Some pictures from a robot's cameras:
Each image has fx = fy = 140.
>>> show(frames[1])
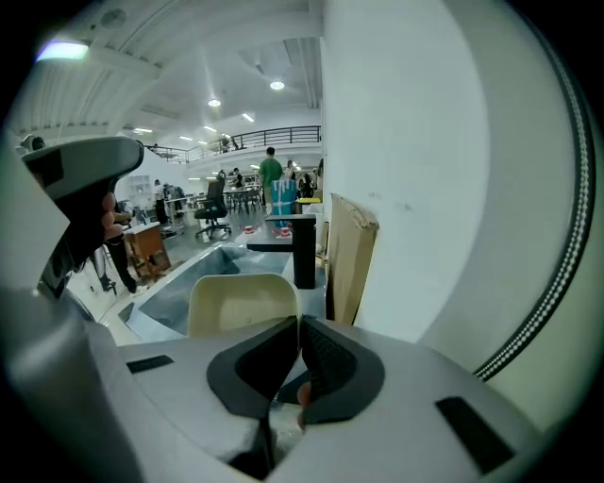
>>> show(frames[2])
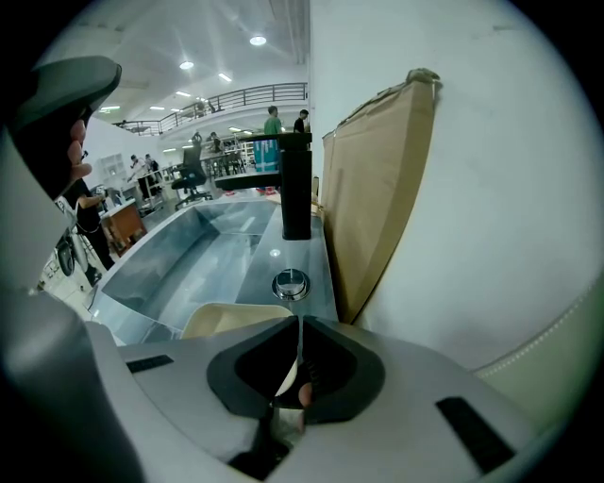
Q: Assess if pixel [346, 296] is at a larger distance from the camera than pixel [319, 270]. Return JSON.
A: {"answer": false}
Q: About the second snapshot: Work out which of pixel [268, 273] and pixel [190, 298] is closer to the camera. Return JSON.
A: {"answer": "pixel [268, 273]"}
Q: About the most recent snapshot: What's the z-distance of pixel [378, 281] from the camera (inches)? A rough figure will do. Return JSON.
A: {"answer_in": 5}
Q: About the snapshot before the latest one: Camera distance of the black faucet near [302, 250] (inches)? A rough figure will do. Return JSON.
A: {"answer_in": 12}
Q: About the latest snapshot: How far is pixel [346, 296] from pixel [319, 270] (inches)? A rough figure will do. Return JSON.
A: {"answer_in": 2}
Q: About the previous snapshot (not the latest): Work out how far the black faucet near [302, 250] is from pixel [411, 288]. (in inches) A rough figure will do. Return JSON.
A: {"answer_in": 10}
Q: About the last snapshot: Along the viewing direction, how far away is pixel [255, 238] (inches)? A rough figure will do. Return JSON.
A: {"answer_in": 20}
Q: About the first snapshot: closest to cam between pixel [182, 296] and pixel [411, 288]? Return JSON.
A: {"answer": "pixel [411, 288]"}
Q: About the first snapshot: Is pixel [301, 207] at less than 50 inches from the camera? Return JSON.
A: {"answer": false}
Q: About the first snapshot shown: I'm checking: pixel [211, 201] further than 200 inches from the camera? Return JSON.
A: {"answer": false}
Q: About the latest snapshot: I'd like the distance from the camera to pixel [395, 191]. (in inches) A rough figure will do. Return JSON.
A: {"answer_in": 3}
